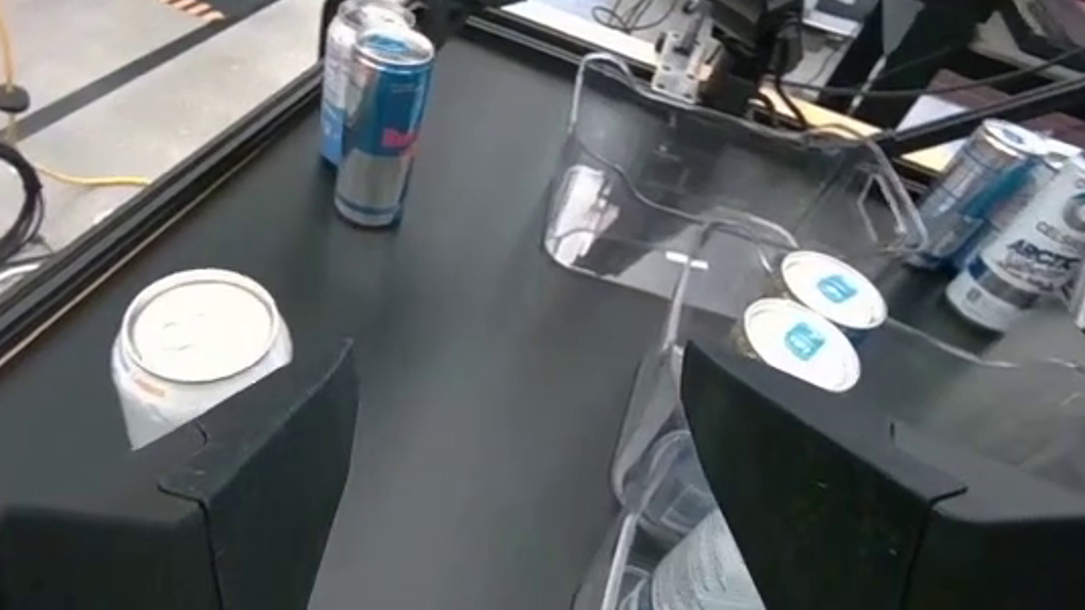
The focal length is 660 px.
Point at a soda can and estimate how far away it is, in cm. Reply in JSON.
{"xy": [392, 49], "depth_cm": 41.5}
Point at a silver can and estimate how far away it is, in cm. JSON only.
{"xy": [203, 343], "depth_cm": 24.2}
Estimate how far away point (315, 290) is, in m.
0.439
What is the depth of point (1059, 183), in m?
0.492
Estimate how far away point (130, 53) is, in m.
2.130
